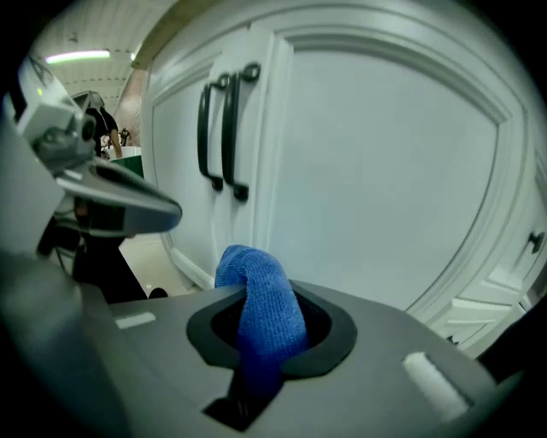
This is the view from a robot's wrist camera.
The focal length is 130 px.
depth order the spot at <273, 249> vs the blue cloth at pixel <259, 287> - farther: spot at <273, 249>
